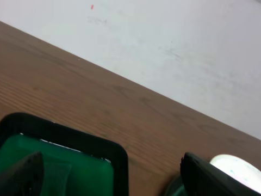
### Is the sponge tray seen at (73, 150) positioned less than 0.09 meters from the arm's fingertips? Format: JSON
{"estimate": false}

